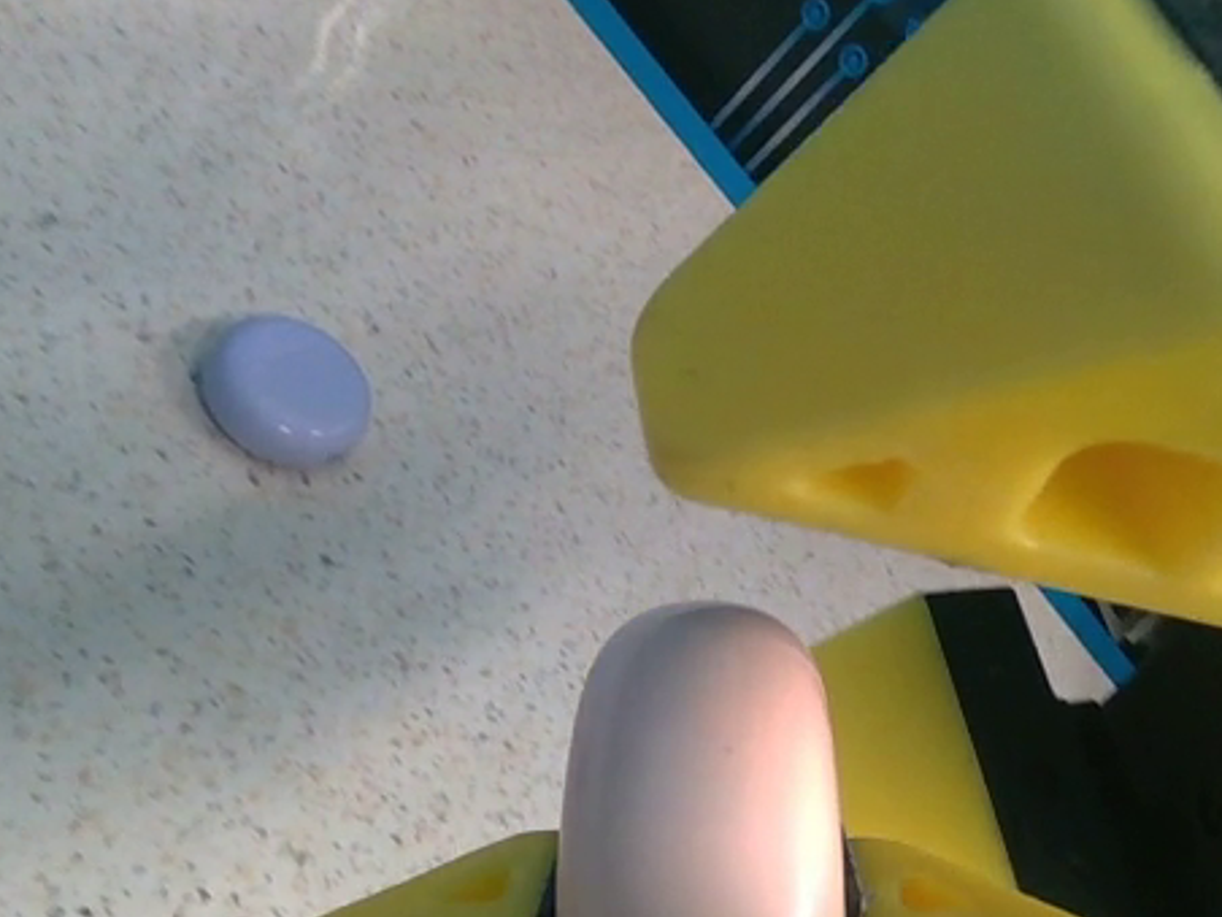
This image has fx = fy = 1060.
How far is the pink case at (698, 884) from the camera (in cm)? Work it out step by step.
Actual size ≈ 1.9 cm
Opposite edges: (555, 884), (847, 884)
Size in pixels = 847 - 555 = 292 px
Distance from the camera = focal length · actual size / size in pixels = 1060 · 1.9 / 292 = 6.9 cm
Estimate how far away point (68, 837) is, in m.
0.225
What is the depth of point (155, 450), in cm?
28.9
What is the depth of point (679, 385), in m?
0.067
